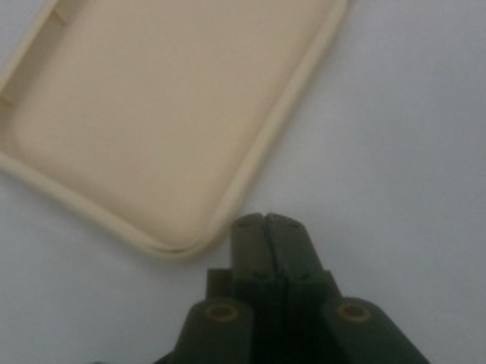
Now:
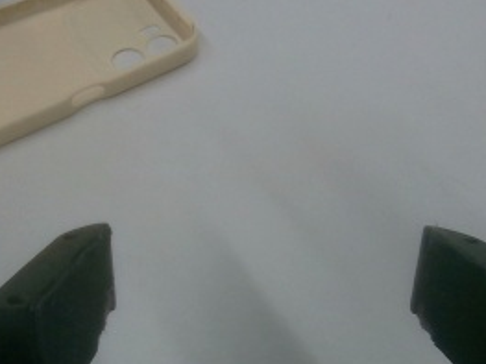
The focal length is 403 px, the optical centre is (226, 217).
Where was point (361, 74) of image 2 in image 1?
out of view
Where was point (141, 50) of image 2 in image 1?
out of view
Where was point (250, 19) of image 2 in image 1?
out of view
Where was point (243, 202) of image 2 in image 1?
[459, 163]
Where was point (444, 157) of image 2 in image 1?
out of view
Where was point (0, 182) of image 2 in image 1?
[106, 103]
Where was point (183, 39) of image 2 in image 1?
out of view
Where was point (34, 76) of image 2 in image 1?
out of view
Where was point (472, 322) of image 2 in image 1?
on the gripper
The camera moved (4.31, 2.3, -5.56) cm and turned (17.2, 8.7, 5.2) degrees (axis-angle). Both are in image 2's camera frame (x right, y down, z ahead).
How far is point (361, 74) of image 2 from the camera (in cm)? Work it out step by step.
Same point in image 1: out of view, so can't triangulate
Depth ~ 22.2 cm
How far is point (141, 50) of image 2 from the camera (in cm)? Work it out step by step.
Same point in image 1: out of view, so can't triangulate
Depth ~ 22.1 cm
